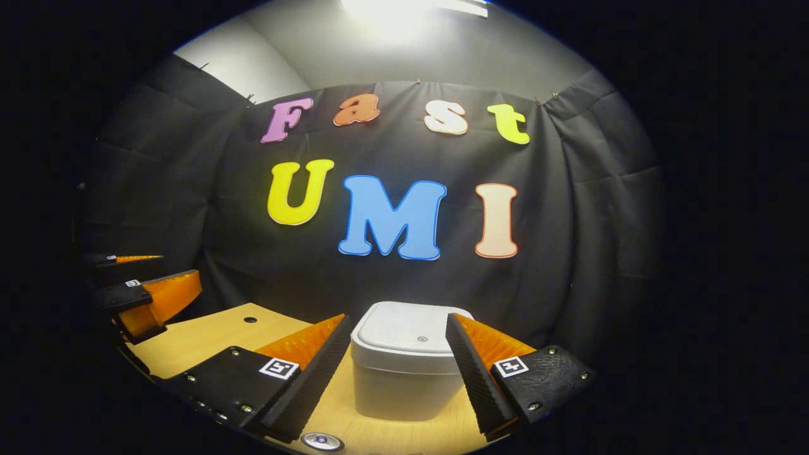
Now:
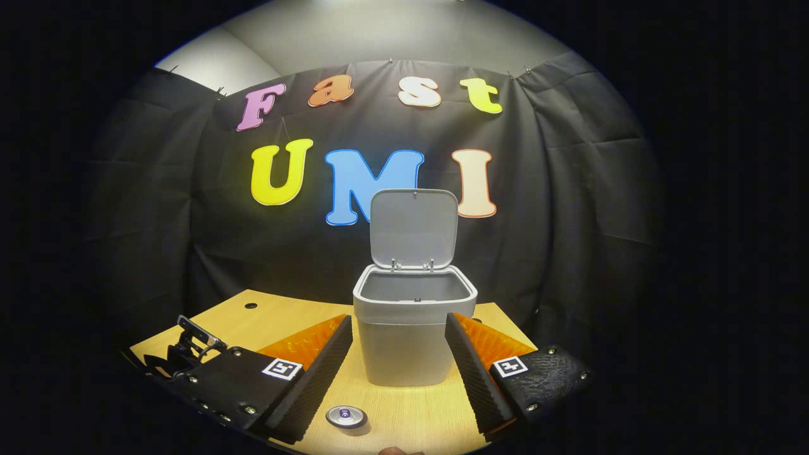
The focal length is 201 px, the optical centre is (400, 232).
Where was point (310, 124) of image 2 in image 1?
[332, 144]
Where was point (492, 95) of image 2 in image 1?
[519, 123]
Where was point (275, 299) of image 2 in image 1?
[277, 317]
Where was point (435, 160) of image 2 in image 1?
[458, 193]
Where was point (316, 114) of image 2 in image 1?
[340, 134]
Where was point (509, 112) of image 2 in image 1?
[536, 142]
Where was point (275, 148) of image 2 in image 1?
[296, 165]
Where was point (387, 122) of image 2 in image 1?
[412, 149]
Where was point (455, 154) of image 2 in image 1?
[479, 188]
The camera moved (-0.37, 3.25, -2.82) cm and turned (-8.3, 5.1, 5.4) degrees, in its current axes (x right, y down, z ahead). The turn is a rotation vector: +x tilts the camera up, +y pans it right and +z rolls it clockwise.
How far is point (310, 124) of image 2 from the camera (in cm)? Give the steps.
Same point in image 1: (332, 144)
Lens distortion: too large to triangulate
Depth ≈ 62.8 cm
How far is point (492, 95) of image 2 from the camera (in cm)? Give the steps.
Same point in image 1: (519, 123)
Lens distortion: too large to triangulate
Depth ≈ 66.7 cm
